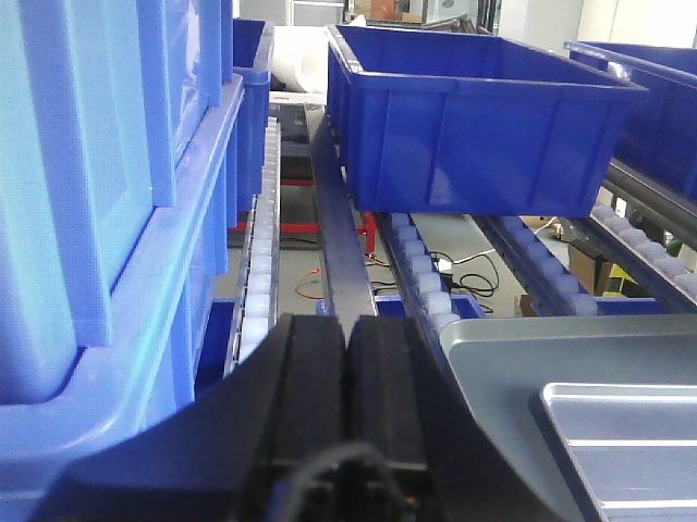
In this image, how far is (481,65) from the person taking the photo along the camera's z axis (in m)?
0.947

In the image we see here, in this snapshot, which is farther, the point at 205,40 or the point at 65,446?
the point at 205,40

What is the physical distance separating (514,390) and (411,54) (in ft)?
2.291

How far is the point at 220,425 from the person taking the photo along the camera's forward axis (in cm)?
7.3

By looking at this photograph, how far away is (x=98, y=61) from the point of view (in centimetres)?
14.2

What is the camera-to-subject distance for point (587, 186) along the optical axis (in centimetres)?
64.9

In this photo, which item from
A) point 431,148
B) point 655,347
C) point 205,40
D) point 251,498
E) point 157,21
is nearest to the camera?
point 251,498

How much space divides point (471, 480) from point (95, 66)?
0.432 feet

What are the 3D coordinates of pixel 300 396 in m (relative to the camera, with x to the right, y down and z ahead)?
(-0.006, 0.026, 0.088)

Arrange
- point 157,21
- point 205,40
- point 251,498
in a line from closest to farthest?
point 251,498, point 157,21, point 205,40

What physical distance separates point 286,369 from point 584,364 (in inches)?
15.58

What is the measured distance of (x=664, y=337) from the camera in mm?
479

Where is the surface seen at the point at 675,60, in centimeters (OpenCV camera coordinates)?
(66.4, -34.5, 105.7)

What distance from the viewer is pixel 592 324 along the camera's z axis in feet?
1.513

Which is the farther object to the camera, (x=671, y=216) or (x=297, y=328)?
(x=671, y=216)

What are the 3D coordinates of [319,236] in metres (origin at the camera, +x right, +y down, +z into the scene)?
(-0.018, 0.000, 0.586)

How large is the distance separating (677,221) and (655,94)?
0.609 feet

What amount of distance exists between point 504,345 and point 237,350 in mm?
215

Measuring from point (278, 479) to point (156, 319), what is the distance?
0.098 m

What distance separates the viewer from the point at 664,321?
506 mm

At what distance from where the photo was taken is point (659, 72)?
76.6 cm

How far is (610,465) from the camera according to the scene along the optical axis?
0.336 m
